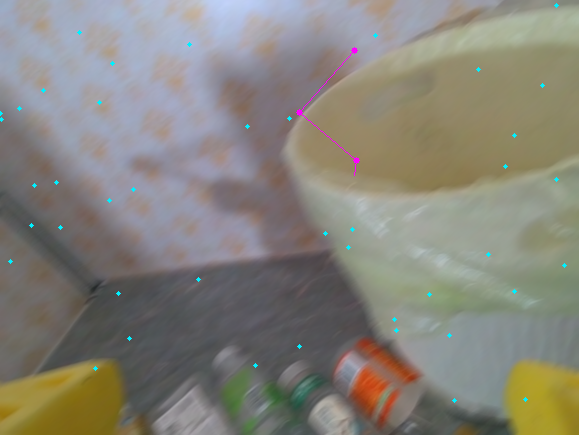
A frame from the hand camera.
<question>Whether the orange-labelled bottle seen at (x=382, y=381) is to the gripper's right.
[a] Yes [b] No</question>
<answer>[a] Yes</answer>
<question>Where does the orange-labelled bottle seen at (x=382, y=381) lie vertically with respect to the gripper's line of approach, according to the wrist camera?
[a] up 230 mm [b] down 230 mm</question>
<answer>[b] down 230 mm</answer>
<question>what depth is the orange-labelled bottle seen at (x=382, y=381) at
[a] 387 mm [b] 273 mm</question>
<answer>[a] 387 mm</answer>
